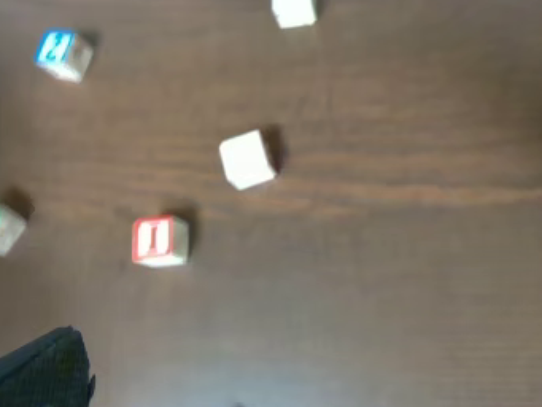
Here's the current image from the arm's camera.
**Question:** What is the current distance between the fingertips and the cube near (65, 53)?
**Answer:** Close to 44.0 centimetres.

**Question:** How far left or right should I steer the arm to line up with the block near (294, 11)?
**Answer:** Something like 3.3 centimetres to the left.

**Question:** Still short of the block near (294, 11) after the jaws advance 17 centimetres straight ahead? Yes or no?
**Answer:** Yes.

